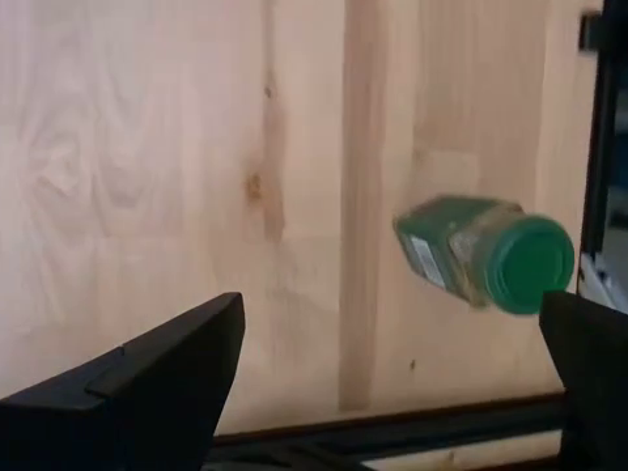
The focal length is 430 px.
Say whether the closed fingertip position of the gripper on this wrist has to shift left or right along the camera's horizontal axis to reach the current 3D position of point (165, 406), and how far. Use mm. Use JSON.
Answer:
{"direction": "left", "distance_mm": 44}

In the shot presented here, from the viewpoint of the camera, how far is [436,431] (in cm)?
28.5

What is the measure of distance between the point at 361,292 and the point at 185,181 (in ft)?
0.42

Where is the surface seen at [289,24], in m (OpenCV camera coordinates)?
(-0.014, -0.121, 0.245)

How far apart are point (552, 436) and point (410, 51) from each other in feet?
0.97

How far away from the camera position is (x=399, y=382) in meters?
0.29

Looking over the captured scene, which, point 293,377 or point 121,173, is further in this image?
point 293,377

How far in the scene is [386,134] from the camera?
0.26 m

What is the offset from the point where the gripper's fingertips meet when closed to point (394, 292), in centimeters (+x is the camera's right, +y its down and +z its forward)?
(3.5, 1.8, 17.2)

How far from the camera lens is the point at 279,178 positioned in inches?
10.09

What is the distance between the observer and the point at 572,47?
0.916 feet

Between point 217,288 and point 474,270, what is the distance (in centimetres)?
14.9

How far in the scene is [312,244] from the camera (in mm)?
265

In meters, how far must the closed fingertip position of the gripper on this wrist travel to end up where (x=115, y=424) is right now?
0.07

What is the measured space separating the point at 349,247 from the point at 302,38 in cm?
12.7

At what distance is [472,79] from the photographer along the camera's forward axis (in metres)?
0.27

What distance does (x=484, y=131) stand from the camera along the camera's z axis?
27.6 centimetres

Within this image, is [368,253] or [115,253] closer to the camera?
[115,253]

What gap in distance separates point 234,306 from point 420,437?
231 mm

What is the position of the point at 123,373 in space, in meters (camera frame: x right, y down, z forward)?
(-0.029, 0.021, 0.066)

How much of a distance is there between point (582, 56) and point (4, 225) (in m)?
0.37

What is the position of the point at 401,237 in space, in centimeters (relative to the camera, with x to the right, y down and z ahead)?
(5.5, 0.1, 26.3)

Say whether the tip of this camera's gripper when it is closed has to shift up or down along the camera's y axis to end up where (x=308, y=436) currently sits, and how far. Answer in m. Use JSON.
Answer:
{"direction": "down", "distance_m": 0.108}

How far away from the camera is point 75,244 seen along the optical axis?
24.2 cm
